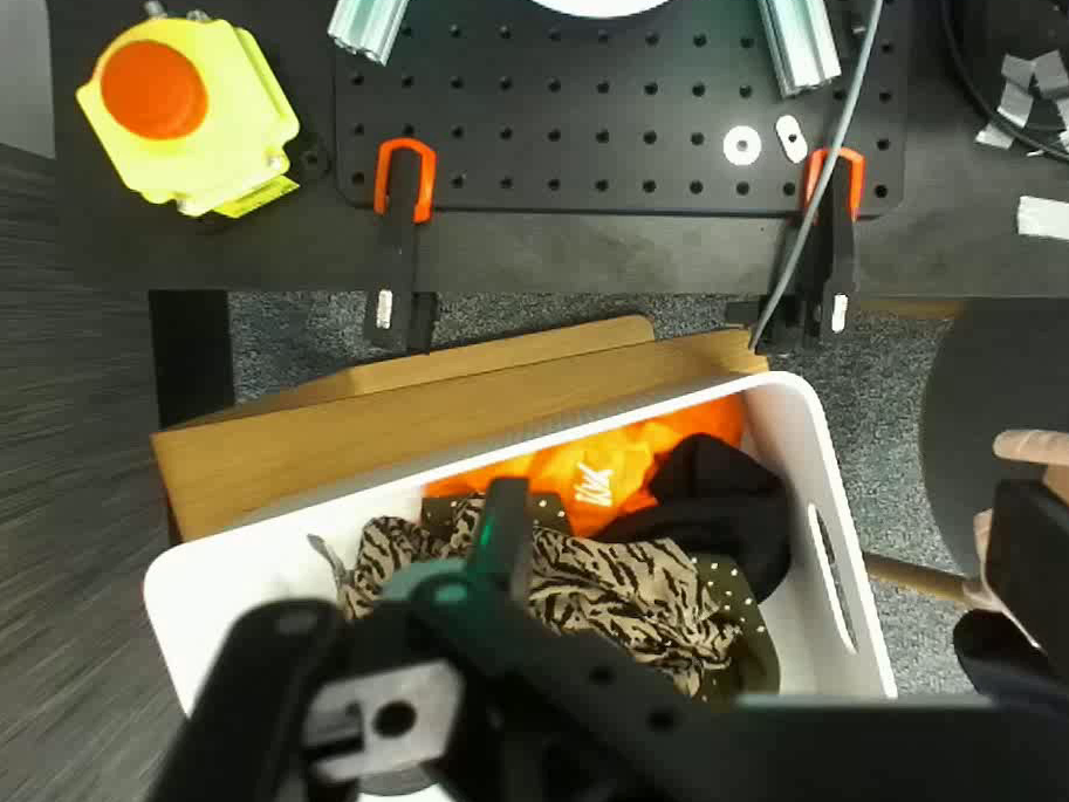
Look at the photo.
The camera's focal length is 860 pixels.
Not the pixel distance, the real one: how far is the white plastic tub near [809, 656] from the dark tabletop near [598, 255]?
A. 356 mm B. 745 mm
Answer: A
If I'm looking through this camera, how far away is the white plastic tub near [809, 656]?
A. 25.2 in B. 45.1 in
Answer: A
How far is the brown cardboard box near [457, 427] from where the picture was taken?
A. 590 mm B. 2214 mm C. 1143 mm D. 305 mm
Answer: A
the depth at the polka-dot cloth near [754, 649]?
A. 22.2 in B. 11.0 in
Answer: A
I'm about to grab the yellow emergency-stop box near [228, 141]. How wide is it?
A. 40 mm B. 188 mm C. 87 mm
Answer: C
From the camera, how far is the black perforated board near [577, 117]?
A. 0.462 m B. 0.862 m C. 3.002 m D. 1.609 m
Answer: A
